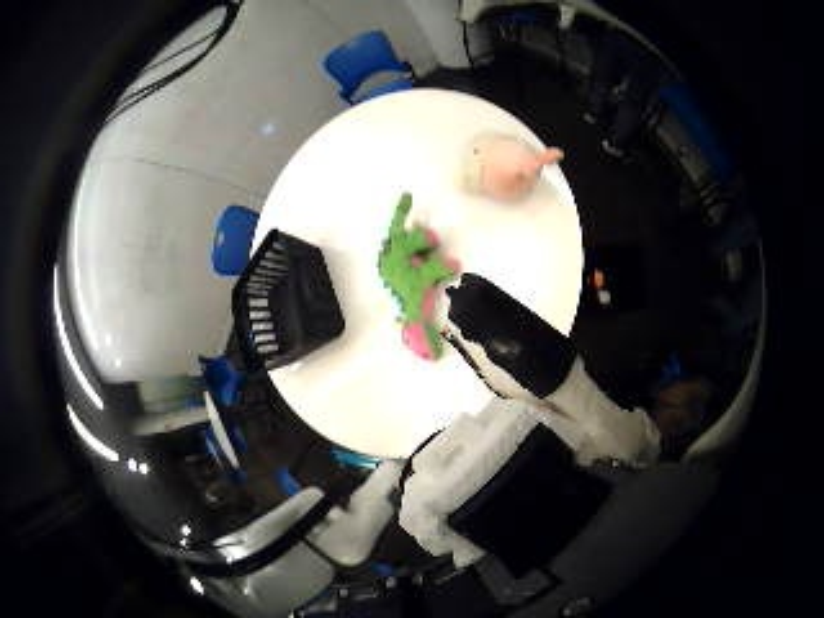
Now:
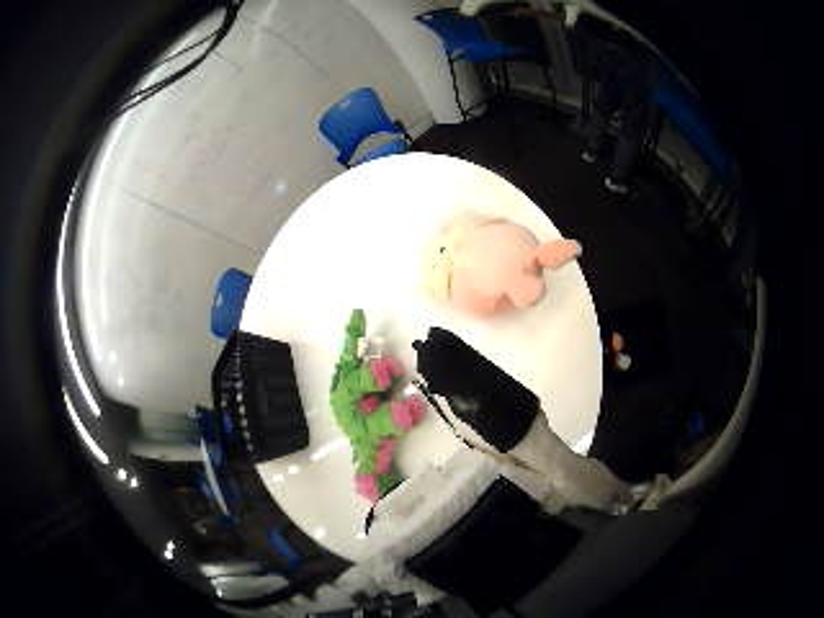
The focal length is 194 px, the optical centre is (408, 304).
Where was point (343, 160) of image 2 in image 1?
[345, 96]
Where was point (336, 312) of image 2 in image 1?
[373, 207]
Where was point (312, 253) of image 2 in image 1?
[341, 169]
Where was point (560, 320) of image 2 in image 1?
[552, 208]
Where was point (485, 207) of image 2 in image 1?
[499, 134]
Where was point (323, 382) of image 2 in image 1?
[361, 269]
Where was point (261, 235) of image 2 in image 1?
[257, 175]
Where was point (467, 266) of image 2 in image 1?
[496, 157]
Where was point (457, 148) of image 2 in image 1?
[462, 91]
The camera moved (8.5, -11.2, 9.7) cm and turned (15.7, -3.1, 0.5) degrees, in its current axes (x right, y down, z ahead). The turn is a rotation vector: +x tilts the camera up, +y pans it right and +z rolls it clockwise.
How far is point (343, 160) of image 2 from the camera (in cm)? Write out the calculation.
Match in image 1: (345, 96)
Lens distortion: too large to triangulate
Depth by eye ≈ 112.4 cm
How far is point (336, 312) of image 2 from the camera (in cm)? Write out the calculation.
Match in image 1: (373, 207)
Lens distortion: small
Without the rotation = (373, 207) rotated by (-15.7, 3.1, -0.5) degrees = (386, 267)
Shift in x = 386 - 336 = 50 px
Pixels from centre = 386 - 408 = -22 px
Depth = (focal length · move right - pixels from centre · move ahead) / shift = (194 · 8.5 - (-22) · 9.7) / 50 = (1649 - (-213.4)) / 50 = 1862.4 / 50 = 37.2 cm
